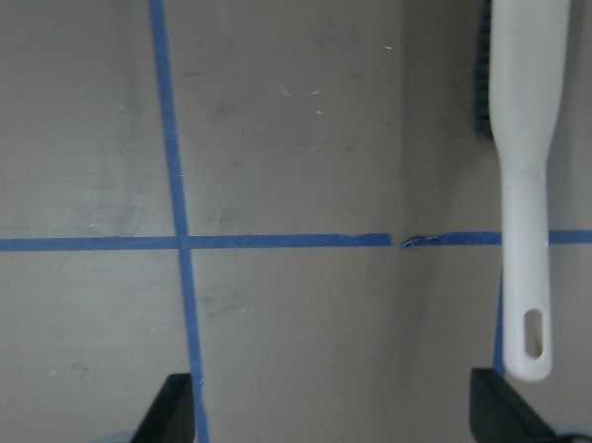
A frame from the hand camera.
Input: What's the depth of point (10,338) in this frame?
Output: 37.1 cm.
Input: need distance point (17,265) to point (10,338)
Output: 6.7 cm.
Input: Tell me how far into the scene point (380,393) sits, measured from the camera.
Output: 36.6 cm.
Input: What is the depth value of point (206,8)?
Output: 29.5 cm.
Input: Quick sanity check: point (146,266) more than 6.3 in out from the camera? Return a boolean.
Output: True
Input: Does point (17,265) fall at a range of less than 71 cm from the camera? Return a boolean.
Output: True
